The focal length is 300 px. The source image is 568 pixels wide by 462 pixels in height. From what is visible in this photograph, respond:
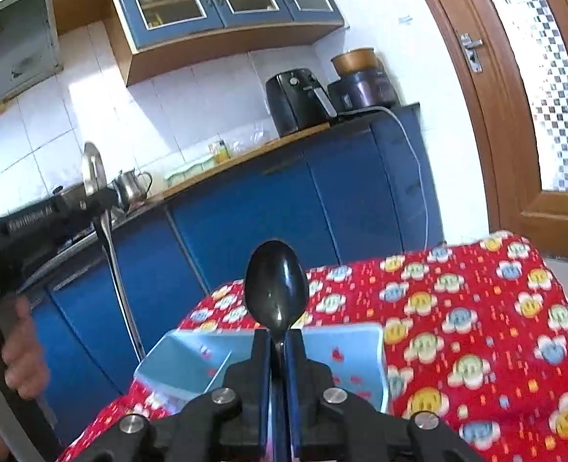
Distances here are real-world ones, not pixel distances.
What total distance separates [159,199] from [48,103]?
0.851 m

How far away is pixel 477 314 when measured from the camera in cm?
26.3

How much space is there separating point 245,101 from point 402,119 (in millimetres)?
751

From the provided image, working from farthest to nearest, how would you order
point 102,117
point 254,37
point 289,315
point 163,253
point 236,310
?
1. point 254,37
2. point 102,117
3. point 163,253
4. point 236,310
5. point 289,315

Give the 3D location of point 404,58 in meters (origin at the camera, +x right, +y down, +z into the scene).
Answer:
(0.590, -0.859, 1.208)

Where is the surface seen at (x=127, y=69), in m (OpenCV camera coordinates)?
(-0.605, -0.658, 0.939)

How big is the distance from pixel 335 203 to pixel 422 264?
0.668m

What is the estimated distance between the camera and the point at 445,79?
1107 millimetres

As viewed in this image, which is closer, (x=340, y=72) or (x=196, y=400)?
(x=196, y=400)

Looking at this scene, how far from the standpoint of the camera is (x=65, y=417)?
0.560 meters

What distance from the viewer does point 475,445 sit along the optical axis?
147mm

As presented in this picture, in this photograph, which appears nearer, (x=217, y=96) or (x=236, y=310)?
(x=236, y=310)

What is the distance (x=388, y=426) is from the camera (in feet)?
0.213

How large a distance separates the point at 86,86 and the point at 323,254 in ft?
3.998

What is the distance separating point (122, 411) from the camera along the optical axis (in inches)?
12.11

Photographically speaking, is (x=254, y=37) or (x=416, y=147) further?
(x=416, y=147)

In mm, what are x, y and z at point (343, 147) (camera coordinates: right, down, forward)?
(219, -309, 1056)

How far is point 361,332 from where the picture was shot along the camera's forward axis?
0.173m

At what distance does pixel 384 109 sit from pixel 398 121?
0.079m

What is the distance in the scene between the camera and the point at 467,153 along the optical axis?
1204 millimetres

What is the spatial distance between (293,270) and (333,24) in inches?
63.61

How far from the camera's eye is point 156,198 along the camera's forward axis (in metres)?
0.719

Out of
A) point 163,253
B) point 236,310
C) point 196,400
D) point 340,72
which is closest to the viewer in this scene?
point 196,400
